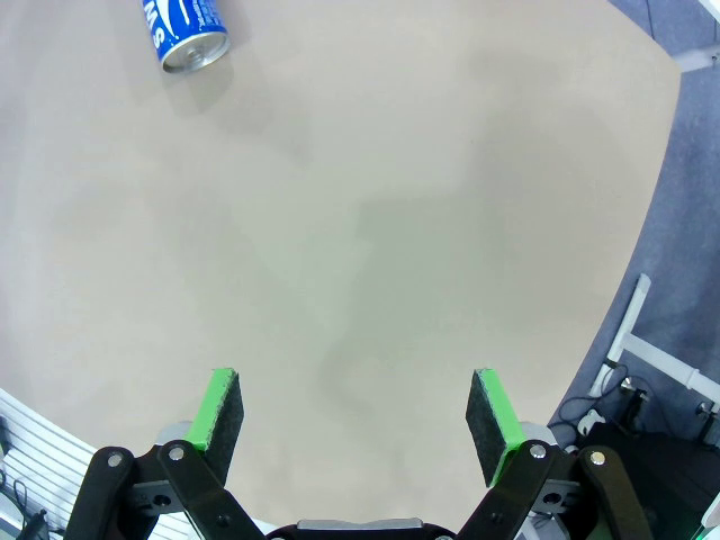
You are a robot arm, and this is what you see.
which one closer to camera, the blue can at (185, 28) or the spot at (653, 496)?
blue can at (185, 28)
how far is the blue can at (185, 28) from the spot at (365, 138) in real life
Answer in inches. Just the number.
6.3
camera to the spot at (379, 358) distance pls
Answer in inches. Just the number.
13.5
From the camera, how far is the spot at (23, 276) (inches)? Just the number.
11.6
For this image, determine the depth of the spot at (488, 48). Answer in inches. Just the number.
11.5
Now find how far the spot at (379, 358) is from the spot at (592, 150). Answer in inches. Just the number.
10.7
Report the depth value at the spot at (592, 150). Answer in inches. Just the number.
12.7
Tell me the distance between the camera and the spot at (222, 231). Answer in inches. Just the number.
11.9
